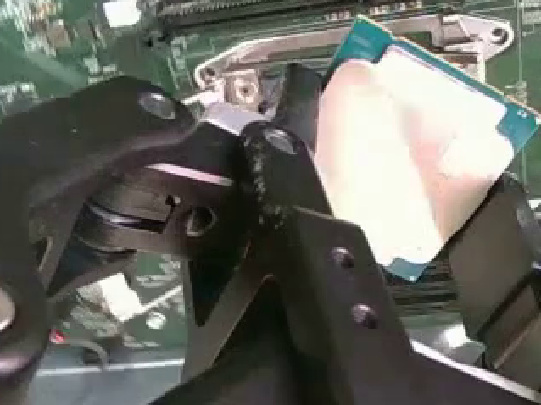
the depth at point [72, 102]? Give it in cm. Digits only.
9.8
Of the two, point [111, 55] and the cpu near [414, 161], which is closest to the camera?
cpu near [414, 161]
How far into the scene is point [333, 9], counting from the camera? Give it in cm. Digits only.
20.5
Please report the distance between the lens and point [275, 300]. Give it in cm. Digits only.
9.0
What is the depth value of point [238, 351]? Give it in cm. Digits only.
7.8
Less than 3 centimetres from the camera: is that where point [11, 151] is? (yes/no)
No.
